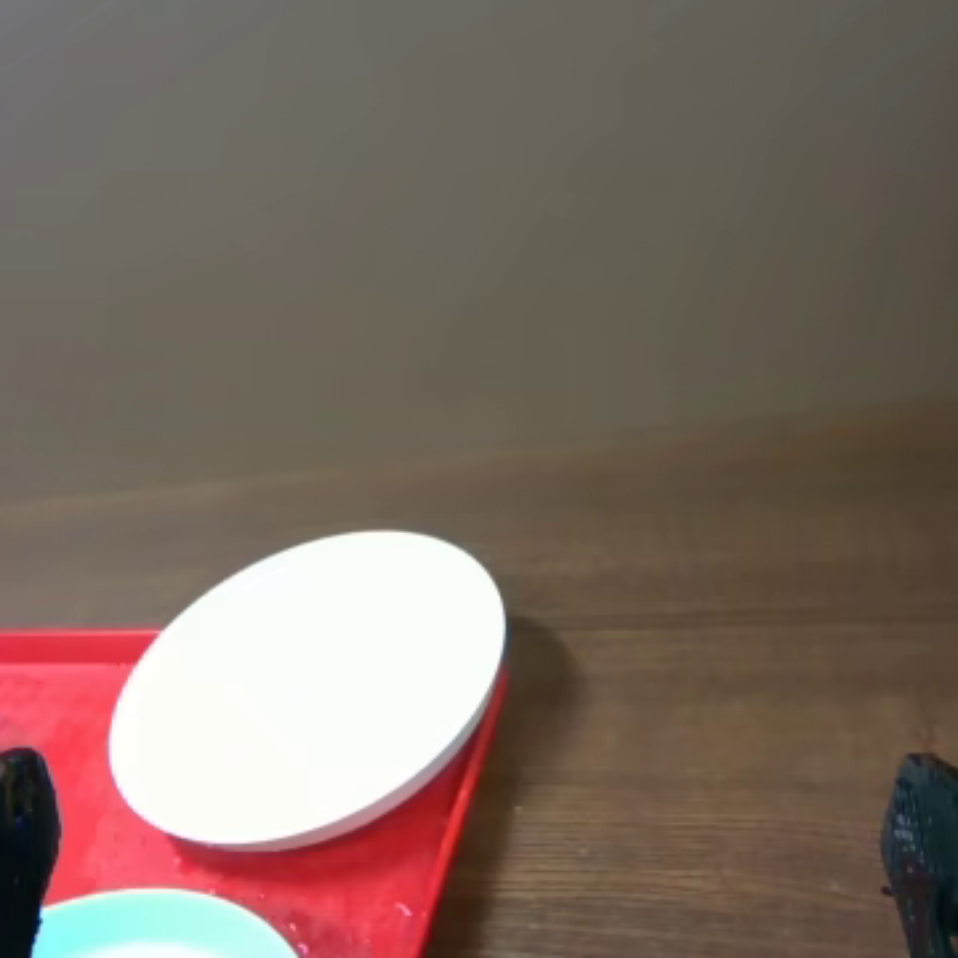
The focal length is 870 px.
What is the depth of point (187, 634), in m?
0.43
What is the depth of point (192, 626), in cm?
43.7
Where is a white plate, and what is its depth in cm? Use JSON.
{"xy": [304, 695], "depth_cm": 41.2}
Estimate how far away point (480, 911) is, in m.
0.29
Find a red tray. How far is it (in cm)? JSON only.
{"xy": [347, 892], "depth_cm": 30.9}
